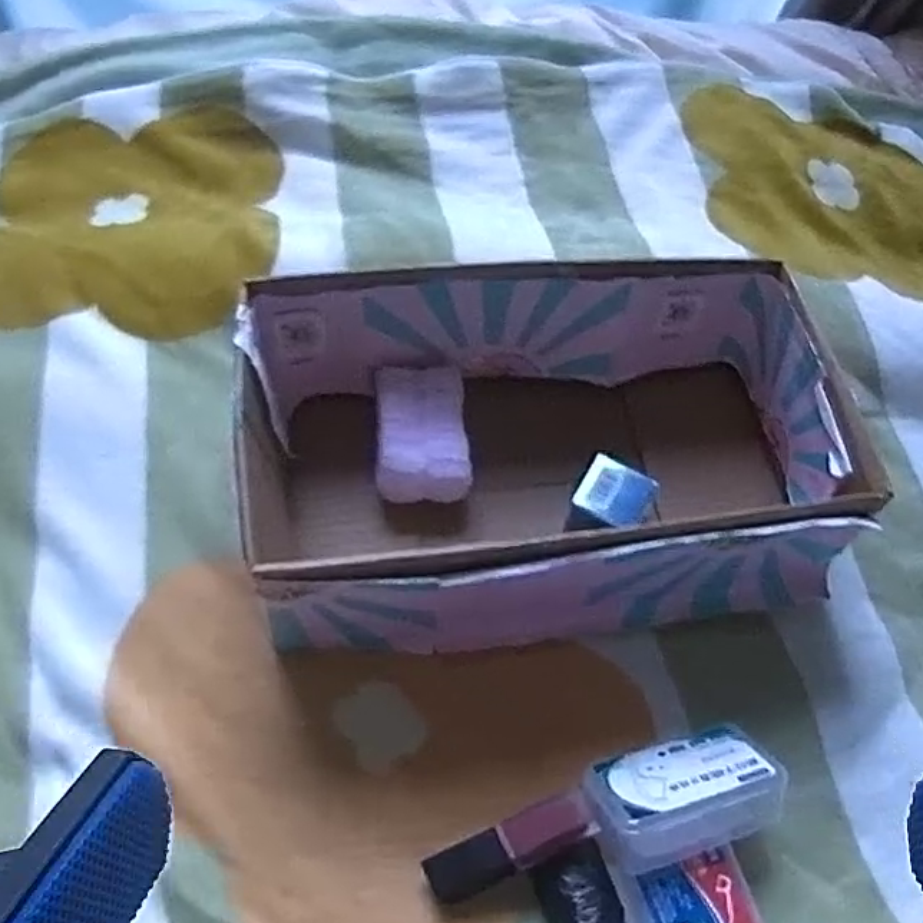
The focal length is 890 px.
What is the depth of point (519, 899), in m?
0.390
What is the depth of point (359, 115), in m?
0.642
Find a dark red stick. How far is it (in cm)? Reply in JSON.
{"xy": [506, 852], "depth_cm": 38.1}
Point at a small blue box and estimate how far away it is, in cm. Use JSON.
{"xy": [615, 490], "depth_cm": 48.9}
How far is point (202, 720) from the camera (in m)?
0.413
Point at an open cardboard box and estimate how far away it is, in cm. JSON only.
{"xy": [556, 575], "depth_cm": 42.0}
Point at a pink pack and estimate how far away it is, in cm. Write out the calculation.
Pixel: (422, 436)
Endpoints: (421, 367), (423, 506)
Span in the image = sqrt((423 - 421)^2 + (506 - 367)^2) = 139 px
Actual span ≈ 8.1 cm
Depth = focal length * actual span / span in the image = 890 * 8.1 / 139 = 51.9 cm
